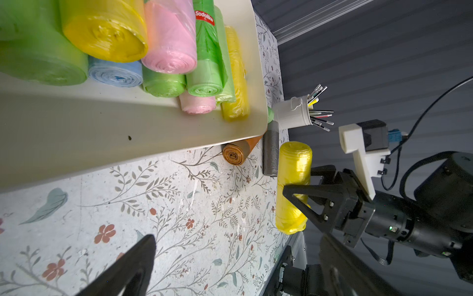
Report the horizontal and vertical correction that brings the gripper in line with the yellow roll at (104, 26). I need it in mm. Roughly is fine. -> Left by 85 mm, up by 105 mm.
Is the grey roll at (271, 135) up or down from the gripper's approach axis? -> Down.
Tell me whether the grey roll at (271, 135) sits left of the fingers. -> No.
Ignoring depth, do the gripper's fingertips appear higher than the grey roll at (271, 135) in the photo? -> No.
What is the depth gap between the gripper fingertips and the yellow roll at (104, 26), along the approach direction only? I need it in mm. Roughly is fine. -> 65 mm.
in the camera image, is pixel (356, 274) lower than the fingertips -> Yes.
